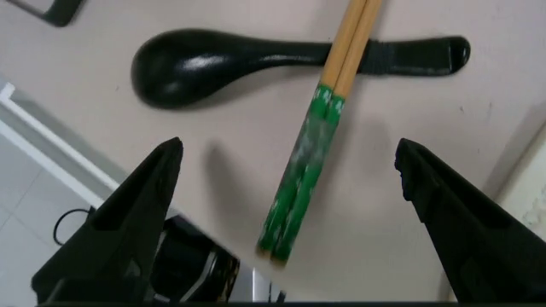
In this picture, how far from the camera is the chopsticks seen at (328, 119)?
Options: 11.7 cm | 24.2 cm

11.7 cm

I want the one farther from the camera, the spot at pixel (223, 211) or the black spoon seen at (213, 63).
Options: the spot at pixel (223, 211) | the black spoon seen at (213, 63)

the spot at pixel (223, 211)

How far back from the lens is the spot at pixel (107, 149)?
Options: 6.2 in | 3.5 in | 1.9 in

6.2 in

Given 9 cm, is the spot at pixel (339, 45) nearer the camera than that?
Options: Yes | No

No

